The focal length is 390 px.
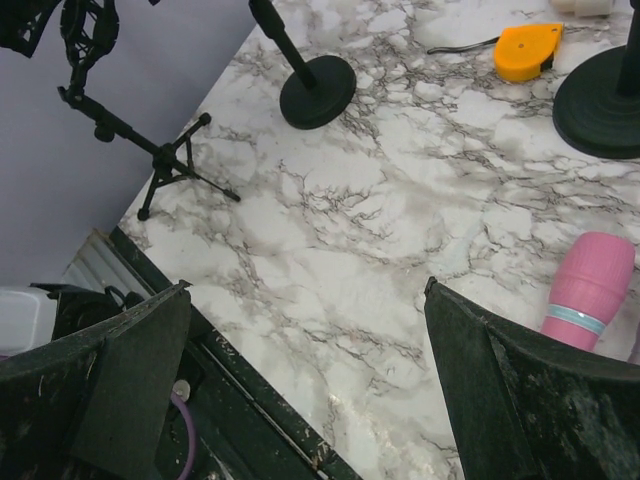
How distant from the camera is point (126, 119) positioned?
636 millimetres

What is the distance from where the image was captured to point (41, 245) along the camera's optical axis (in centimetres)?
63.0

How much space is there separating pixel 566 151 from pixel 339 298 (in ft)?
0.822

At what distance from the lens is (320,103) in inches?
19.82

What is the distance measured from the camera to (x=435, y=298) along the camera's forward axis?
0.453 ft

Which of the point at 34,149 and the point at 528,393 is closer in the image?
the point at 528,393

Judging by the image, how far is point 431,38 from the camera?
0.473 m

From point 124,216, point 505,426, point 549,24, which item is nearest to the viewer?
point 505,426

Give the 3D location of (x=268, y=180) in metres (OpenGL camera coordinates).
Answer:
(-0.071, 0.081, -0.517)

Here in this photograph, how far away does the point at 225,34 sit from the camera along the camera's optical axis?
691 millimetres

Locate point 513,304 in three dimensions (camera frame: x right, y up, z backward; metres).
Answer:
(0.158, -0.052, -0.324)

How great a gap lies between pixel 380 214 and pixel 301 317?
13.8cm

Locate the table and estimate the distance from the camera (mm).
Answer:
[310, 300], 420 mm

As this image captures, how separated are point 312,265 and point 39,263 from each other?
1.638 feet

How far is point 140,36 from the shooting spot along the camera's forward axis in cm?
60.0

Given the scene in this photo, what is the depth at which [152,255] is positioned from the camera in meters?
0.577

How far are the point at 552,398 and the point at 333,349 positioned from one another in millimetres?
329

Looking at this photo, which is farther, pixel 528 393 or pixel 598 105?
pixel 598 105
